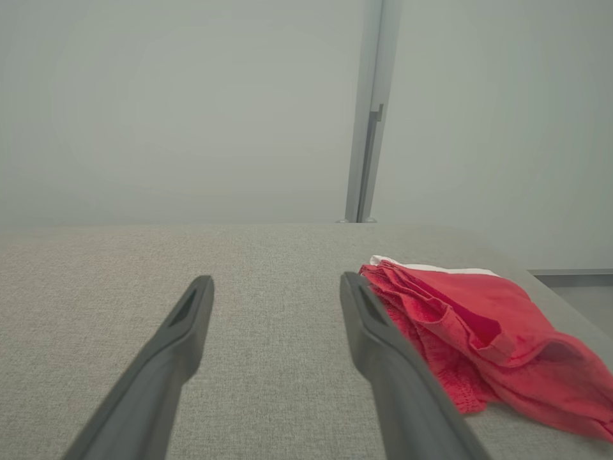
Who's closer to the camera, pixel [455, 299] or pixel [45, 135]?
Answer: Pixel [455, 299]
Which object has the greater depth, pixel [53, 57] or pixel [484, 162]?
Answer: Pixel [484, 162]
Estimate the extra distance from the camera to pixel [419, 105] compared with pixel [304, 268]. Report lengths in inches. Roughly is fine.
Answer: Approx. 14 inches
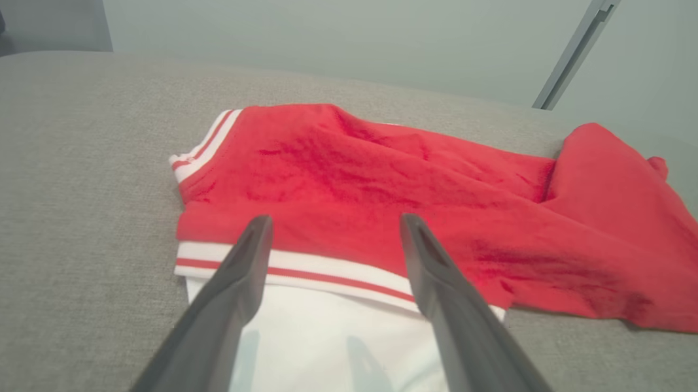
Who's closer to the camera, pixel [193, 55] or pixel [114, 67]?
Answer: Pixel [114, 67]
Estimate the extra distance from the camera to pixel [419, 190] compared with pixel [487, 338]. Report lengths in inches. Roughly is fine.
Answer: Approx. 5 inches
